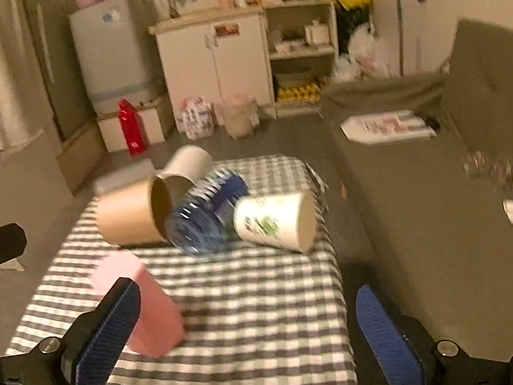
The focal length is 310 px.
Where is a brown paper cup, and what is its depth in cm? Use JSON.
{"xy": [131, 215], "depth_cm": 36.5}
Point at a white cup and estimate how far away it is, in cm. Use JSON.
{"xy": [281, 220], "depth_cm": 32.9}
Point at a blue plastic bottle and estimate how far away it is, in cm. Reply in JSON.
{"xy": [198, 226], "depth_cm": 35.0}
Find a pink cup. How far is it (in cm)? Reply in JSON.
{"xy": [159, 333], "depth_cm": 25.4}
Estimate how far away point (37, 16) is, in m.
1.26
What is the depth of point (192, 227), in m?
0.35
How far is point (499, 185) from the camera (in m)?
0.68
